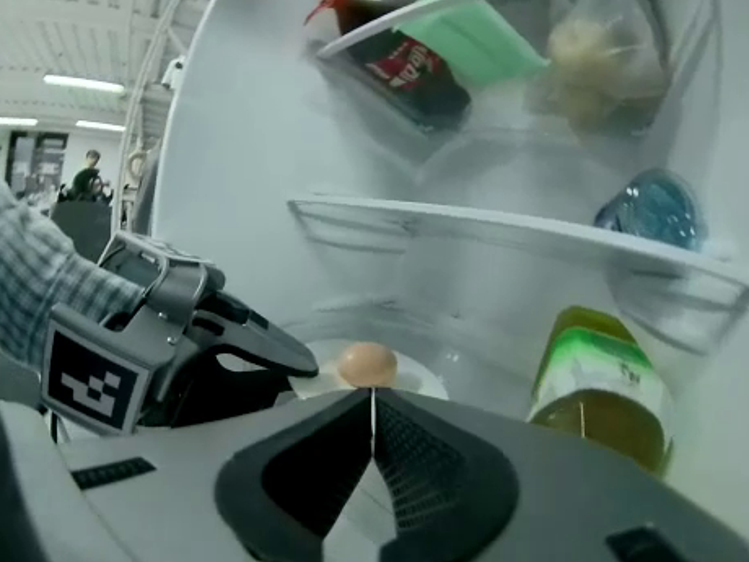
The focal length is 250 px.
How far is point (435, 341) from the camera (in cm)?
44.6
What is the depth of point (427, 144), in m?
0.46
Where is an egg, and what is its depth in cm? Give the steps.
Location: (363, 365)
Endpoints: (337, 364), (396, 364)
Size in the image = 396 - 337 = 59 px
Physical size: about 5.4 cm
Depth = focal length * physical size / size in the image = 250 * 5.4 / 59 = 22.9 cm
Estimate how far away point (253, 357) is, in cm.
16.5
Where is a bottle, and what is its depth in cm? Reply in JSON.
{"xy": [407, 70], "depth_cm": 27.5}
